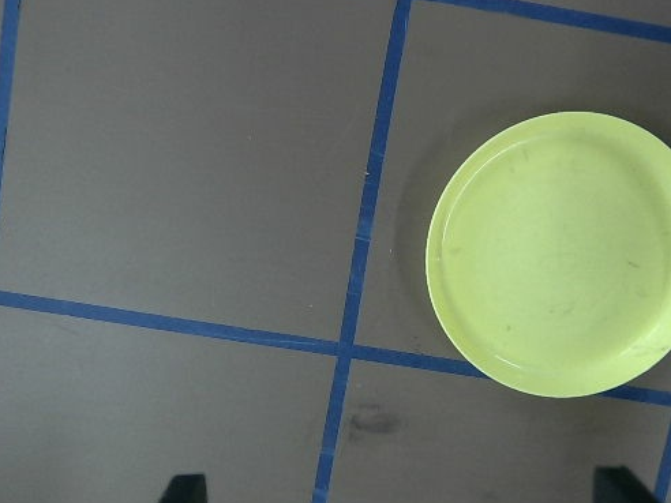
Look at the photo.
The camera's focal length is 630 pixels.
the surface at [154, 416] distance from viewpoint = 43.0 cm
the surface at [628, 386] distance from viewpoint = 42.5 cm
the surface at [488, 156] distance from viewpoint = 39.8 cm
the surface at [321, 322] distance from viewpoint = 42.0 cm
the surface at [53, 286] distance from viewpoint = 41.8 cm
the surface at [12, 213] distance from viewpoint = 41.1 cm
